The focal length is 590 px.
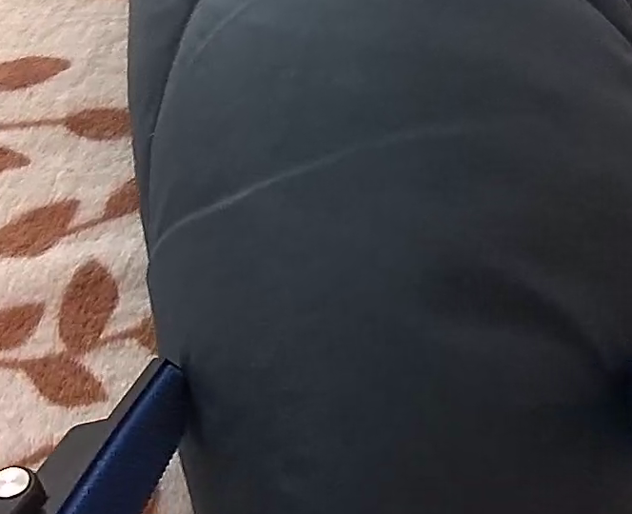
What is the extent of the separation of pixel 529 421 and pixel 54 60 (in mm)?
213

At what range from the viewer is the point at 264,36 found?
0.397 feet

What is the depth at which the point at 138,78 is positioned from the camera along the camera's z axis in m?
0.151

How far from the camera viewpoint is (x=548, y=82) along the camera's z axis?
4.36 inches

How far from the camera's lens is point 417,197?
0.108 m

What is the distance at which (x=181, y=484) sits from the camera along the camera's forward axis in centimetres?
15.8

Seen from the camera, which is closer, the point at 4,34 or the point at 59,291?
the point at 59,291

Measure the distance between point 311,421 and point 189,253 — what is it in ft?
0.150

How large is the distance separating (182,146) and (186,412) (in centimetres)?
5.9

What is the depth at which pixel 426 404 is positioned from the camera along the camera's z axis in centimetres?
10.0

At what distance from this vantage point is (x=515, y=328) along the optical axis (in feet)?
0.342

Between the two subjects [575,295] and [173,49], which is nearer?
[575,295]

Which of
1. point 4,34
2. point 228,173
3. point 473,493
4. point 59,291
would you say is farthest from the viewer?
point 4,34

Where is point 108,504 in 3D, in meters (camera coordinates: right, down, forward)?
(-0.035, 0.040, 0.084)

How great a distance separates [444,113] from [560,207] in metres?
0.030

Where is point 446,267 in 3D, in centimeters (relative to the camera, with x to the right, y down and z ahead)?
(2.4, 0.2, 10.4)

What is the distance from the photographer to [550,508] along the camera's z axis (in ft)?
0.332

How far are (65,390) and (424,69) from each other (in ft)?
0.437

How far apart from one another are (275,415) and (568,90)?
90mm

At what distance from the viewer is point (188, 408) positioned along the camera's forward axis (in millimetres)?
122

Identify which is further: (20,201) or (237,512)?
(20,201)

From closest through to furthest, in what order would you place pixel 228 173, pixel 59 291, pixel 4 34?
1. pixel 228 173
2. pixel 59 291
3. pixel 4 34

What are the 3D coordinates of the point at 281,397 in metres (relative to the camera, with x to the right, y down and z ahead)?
(-0.007, 0.027, 0.109)
